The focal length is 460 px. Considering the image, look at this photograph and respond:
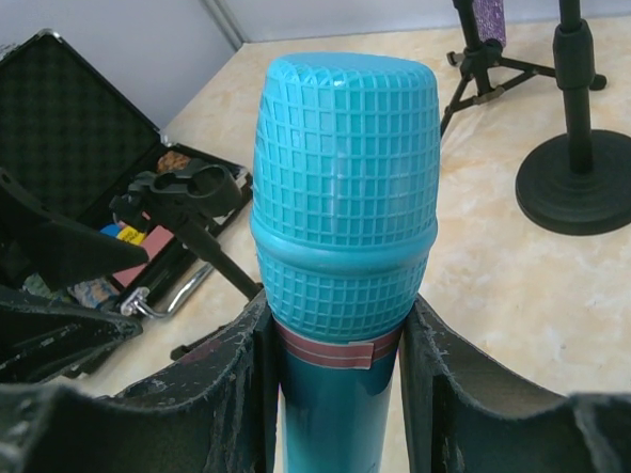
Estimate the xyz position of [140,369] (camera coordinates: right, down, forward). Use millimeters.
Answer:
(-180, 138, 495)

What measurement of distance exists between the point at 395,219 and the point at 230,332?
46mm

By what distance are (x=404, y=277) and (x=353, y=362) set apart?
0.084ft

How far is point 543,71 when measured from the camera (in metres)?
0.437

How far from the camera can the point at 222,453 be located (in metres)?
0.067

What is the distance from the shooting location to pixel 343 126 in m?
0.086

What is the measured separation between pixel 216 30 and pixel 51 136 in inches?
16.41

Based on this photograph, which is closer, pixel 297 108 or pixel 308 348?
pixel 297 108

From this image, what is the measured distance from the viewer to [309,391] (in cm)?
11.9

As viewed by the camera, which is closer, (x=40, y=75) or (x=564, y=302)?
(x=564, y=302)

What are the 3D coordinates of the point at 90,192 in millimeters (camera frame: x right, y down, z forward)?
(-318, -62, 684)

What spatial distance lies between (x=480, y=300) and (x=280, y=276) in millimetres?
293

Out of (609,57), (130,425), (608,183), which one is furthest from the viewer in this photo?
(609,57)

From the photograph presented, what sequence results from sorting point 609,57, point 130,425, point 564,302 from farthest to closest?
point 609,57 → point 564,302 → point 130,425

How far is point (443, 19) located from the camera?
0.652 meters

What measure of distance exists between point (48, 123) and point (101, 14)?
24.3 cm

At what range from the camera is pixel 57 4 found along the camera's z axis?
2.406ft

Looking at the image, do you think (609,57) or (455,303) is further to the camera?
(609,57)

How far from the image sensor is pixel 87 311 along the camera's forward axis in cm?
29.6

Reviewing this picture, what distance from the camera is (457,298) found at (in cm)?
37.0

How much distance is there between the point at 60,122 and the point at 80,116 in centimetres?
2.6

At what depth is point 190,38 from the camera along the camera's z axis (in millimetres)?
895

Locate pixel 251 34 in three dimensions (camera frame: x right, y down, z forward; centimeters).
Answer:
(-12.5, -40.0, 92.6)
